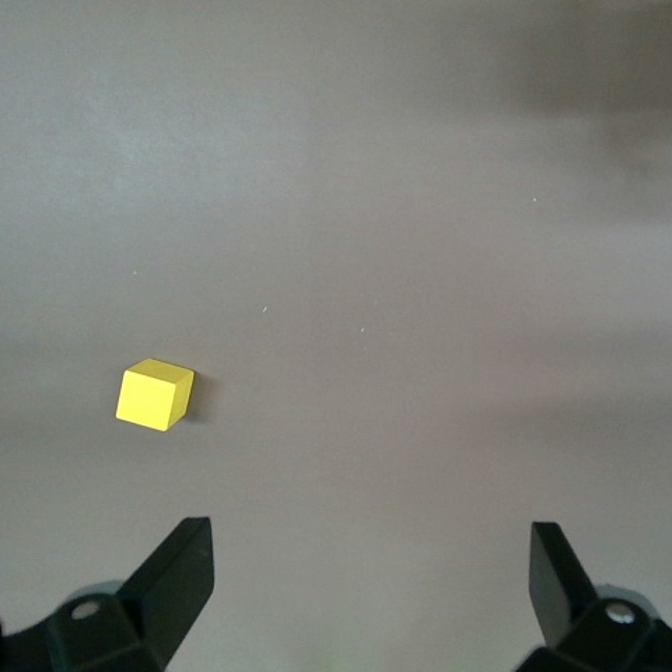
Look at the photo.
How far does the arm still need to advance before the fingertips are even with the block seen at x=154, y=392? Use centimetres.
34.1 centimetres
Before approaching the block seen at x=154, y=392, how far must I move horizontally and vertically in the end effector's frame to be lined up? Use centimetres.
left by 22.7 centimetres; down by 3.1 centimetres
